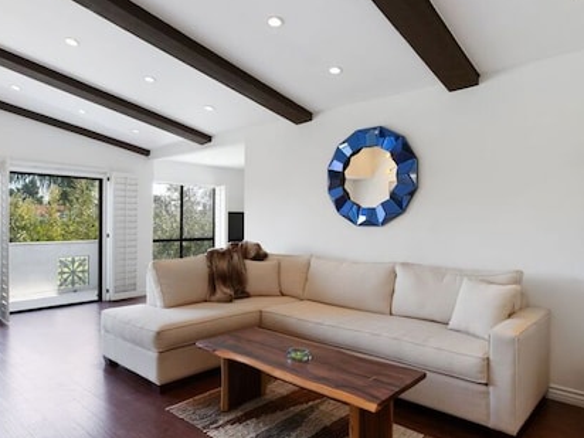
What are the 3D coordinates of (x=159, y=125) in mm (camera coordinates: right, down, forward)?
(-1741, -1213, 5024)

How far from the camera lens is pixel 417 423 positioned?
103 inches

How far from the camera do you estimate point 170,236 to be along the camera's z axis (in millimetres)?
7183

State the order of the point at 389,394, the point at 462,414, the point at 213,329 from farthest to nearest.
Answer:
the point at 213,329 → the point at 462,414 → the point at 389,394

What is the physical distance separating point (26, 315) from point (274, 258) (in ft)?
11.6

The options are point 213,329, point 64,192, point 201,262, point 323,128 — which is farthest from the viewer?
point 64,192

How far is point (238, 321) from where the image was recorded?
3303mm

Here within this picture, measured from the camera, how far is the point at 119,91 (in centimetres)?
432

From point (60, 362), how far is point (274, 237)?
103 inches

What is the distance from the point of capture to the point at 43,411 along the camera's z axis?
247 centimetres

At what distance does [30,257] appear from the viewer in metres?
5.63

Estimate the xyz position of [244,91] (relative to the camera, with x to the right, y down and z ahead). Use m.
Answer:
(-0.47, -1.20, 3.75)

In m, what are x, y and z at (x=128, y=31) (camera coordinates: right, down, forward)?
(-1.28, -1.45, 2.98)

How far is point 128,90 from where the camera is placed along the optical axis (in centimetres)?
424

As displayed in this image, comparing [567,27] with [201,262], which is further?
[201,262]

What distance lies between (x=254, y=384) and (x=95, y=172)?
4588 millimetres

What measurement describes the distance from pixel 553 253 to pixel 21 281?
6451 mm

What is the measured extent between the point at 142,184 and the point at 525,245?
5.47m

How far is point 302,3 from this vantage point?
265 cm

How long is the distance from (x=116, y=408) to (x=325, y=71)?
3.14 m

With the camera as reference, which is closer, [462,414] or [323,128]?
[462,414]

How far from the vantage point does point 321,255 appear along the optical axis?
176 inches

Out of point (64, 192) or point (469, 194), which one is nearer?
point (469, 194)
